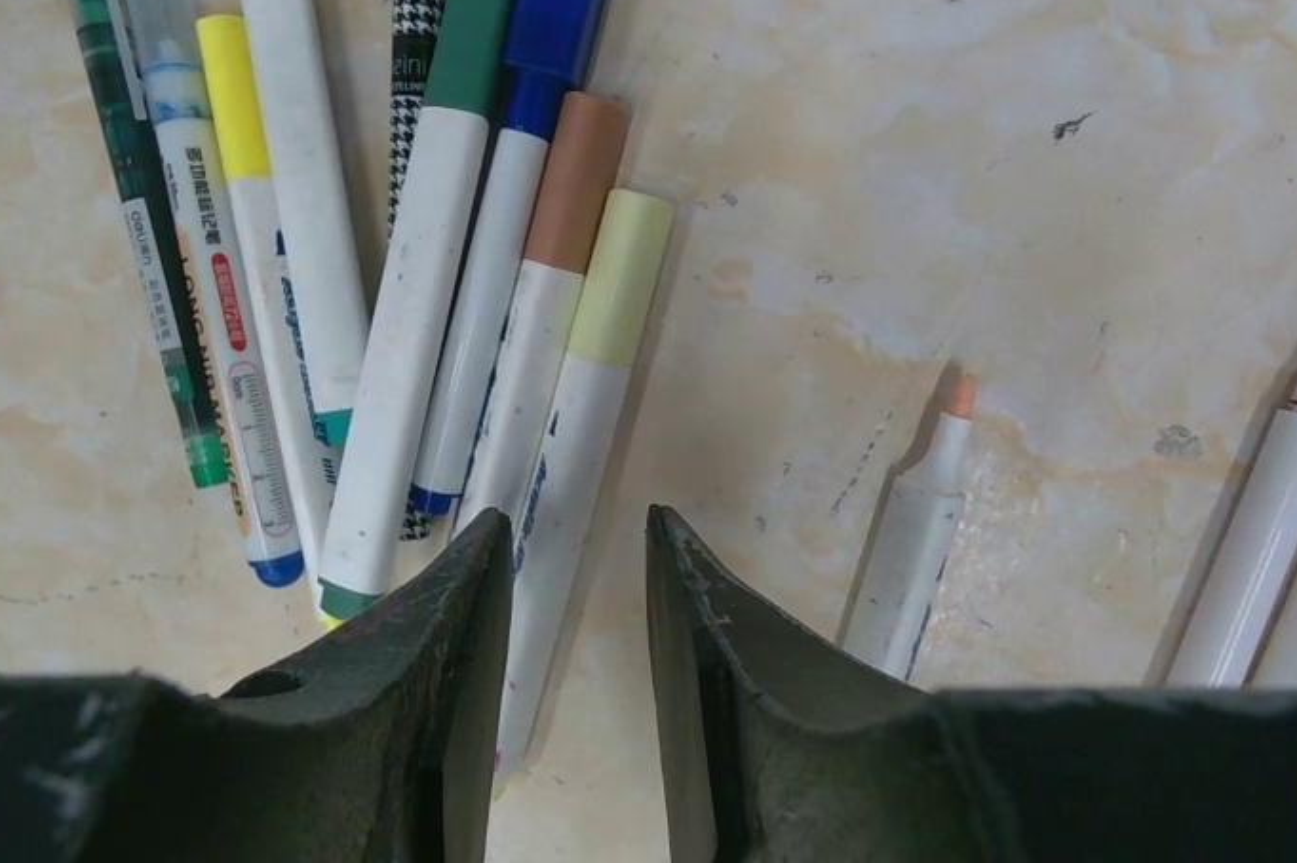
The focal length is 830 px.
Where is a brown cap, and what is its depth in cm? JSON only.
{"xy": [592, 126], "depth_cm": 14.4}
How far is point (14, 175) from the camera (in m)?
0.173
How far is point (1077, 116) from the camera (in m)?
0.139
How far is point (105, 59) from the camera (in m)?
0.156
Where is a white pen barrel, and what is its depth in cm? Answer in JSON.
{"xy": [1275, 506], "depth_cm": 13.5}
